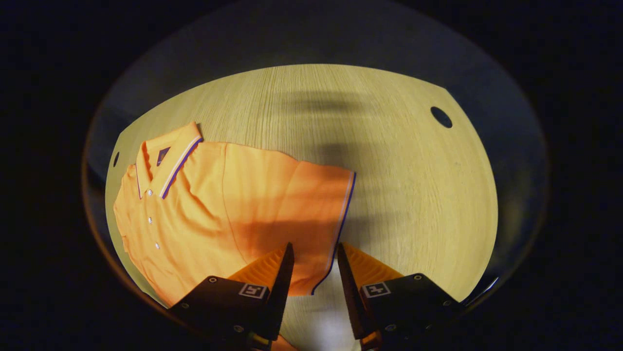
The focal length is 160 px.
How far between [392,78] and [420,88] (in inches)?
2.92

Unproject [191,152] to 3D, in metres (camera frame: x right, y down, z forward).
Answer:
(-0.151, -0.038, 0.148)

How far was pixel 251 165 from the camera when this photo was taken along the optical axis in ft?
0.497

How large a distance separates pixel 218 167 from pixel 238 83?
18.2cm

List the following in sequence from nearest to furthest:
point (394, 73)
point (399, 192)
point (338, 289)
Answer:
point (338, 289) < point (399, 192) < point (394, 73)

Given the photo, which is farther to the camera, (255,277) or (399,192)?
(399,192)

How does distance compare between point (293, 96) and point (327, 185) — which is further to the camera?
point (293, 96)

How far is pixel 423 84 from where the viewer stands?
0.225m

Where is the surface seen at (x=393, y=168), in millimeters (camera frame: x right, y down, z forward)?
(90, -14, 157)

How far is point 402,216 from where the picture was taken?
5.55 inches

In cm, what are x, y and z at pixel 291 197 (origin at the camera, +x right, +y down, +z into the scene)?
(-2.0, 1.9, 14.5)

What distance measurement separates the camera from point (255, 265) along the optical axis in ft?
0.314

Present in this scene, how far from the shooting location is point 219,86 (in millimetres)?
196

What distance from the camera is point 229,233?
0.417ft

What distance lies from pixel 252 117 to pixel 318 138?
91mm

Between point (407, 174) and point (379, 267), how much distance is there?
0.119 meters

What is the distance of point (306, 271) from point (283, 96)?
9.43 inches

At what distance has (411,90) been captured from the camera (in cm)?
21.0

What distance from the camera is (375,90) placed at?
19.8 cm

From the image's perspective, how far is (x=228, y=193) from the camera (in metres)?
0.137

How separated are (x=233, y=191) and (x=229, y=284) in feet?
0.328

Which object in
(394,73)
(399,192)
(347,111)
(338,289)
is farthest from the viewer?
(394,73)

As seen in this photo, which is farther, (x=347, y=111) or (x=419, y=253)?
(x=347, y=111)
